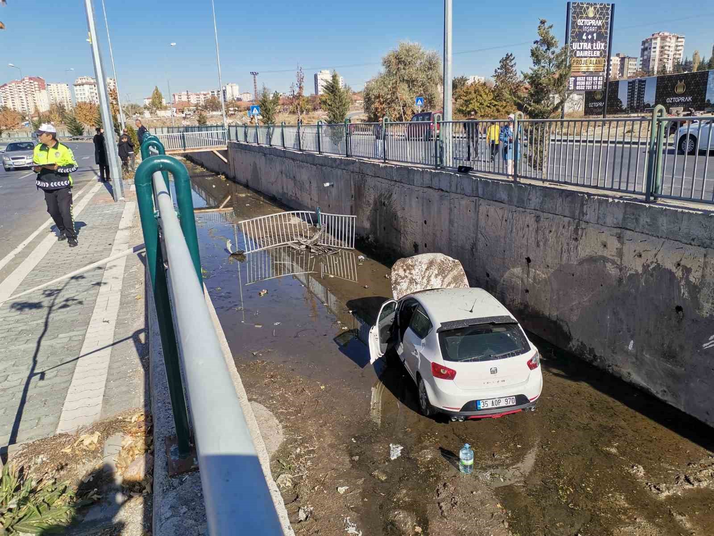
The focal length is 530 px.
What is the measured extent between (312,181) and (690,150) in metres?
12.8

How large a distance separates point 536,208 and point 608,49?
2502 cm

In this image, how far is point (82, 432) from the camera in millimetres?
4516

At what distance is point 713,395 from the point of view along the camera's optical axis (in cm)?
621

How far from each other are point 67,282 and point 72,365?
3.64m

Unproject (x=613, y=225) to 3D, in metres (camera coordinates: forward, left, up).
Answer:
(7.50, -3.65, 0.60)

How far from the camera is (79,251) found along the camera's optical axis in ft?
35.7

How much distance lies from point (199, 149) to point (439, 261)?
24.7 metres

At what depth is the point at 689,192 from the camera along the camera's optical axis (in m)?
7.17

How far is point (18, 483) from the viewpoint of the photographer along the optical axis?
12.4 ft

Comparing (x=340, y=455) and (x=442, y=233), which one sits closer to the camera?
(x=340, y=455)

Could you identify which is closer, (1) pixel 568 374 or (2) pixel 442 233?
(1) pixel 568 374

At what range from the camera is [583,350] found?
26.9 ft

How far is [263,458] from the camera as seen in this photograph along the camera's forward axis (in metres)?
3.86

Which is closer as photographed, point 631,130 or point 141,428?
point 141,428

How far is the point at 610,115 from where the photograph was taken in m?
38.6

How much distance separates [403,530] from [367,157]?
13.1 m

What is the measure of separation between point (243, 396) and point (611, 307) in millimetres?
5408

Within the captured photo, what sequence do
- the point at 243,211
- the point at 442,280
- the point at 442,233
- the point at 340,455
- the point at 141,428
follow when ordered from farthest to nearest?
the point at 243,211
the point at 442,233
the point at 442,280
the point at 340,455
the point at 141,428

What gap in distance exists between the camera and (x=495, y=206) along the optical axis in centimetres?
1003

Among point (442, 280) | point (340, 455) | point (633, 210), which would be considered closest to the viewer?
point (340, 455)

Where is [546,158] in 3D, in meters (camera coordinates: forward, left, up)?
(9.07, -3.26, 1.89)

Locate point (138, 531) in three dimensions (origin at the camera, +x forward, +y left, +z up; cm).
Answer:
(337, 140, -169)
